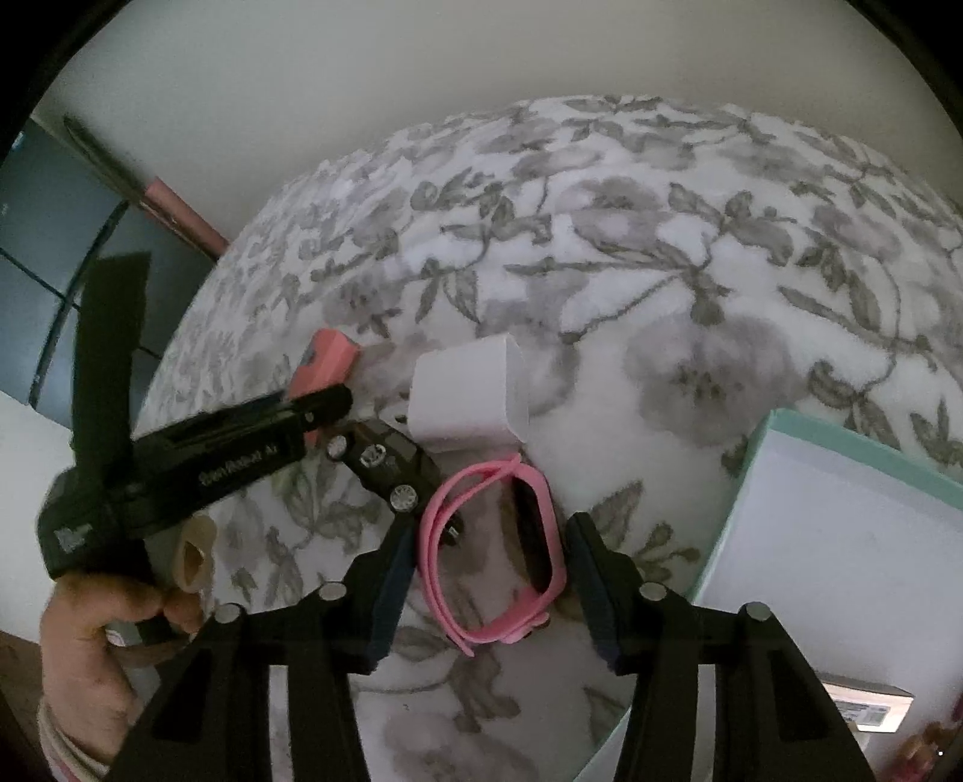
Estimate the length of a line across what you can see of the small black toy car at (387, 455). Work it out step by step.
Physical span: about 2.6 cm
Edges: (363, 486), (404, 435)
Apparent span = sqrt((404 - 363)^2 + (486 - 435)^2) = 65 px
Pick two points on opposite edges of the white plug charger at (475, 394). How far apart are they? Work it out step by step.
Physical span: about 4.7 cm
Edges: (409, 398), (526, 392)
Apparent span = sqrt((526 - 409)^2 + (398 - 392)^2) = 117 px
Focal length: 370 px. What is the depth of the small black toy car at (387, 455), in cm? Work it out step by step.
Depth = focal length * physical span / apparent span = 370 * 2.6 / 65 = 14.8 cm
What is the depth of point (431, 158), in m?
0.290
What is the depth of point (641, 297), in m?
0.137
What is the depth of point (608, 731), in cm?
9.5
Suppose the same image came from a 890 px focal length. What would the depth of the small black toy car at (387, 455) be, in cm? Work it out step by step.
Depth = focal length * physical span / apparent span = 890 * 2.6 / 65 = 35.6 cm
